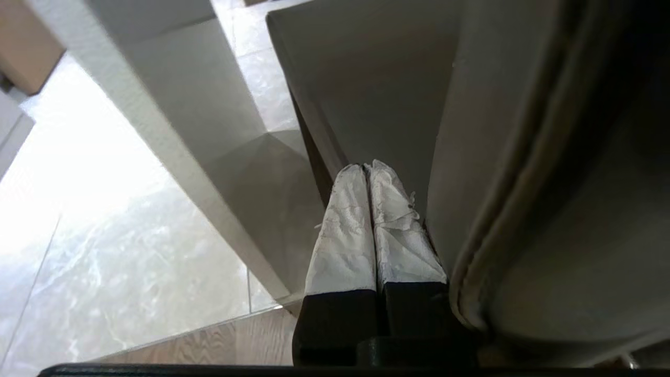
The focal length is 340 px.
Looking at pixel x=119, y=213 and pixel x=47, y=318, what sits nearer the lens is pixel x=47, y=318.
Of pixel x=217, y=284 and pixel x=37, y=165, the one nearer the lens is pixel x=217, y=284.
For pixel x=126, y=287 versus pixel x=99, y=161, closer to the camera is pixel x=126, y=287.
